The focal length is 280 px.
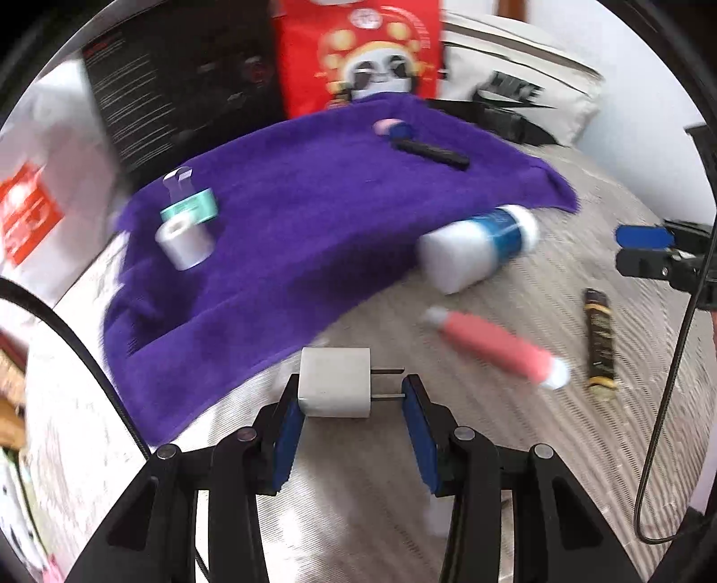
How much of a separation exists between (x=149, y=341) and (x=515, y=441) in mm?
192

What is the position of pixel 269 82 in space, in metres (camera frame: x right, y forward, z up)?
(-0.094, 0.218, 0.255)

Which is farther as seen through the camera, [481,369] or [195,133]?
[195,133]

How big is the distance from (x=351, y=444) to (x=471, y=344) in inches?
3.03

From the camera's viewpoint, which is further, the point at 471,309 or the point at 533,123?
the point at 533,123

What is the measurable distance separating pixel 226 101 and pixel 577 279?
375 millimetres

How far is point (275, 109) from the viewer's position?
250 millimetres

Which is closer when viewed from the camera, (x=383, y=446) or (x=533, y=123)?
(x=383, y=446)

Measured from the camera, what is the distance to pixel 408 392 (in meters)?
0.11

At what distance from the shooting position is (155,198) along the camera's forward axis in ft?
0.65

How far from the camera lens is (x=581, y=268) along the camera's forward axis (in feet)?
0.54

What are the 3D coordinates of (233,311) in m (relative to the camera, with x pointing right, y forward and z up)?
(-0.053, 0.114, 0.000)

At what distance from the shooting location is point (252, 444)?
7.0 centimetres

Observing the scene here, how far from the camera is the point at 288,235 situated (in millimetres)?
182

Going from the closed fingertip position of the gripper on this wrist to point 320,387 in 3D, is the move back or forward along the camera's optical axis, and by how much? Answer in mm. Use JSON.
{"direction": "back", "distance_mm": 26}

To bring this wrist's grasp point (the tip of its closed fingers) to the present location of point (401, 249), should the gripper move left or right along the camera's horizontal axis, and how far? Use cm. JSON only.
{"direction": "right", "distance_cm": 2.5}

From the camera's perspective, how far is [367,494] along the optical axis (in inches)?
4.07

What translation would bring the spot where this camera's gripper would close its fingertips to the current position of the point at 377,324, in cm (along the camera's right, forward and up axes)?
(1.4, 1.7, 2.7)

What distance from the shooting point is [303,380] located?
0.11 metres

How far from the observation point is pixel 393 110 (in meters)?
0.27

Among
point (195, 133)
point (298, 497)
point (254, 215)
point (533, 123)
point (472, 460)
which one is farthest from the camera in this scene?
point (533, 123)

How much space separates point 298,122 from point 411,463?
309 mm

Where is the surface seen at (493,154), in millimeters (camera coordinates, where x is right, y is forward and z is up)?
(138, 212, 153)

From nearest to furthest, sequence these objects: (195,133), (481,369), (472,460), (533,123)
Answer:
1. (472,460)
2. (481,369)
3. (195,133)
4. (533,123)

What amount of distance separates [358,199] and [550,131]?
388 mm

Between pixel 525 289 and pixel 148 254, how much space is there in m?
0.26

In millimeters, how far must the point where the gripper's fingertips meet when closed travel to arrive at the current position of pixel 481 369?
68
